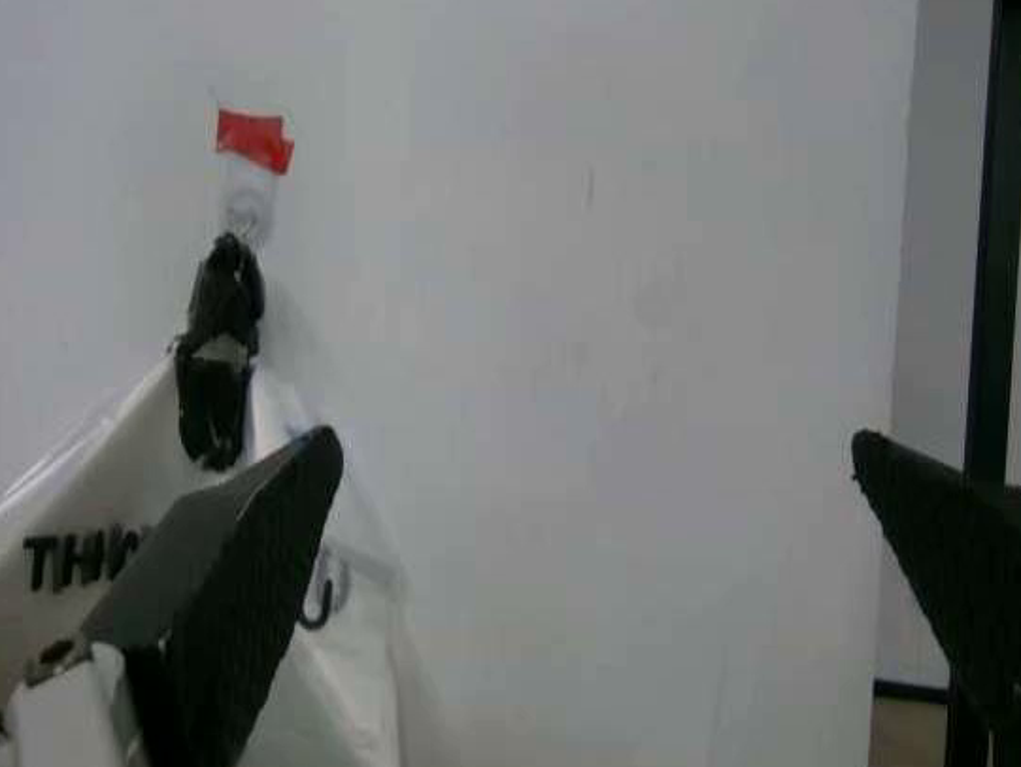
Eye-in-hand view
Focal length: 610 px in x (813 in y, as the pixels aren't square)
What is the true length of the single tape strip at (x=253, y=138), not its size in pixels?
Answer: 6.1 cm
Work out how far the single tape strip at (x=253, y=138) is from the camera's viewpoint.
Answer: 47.0 cm
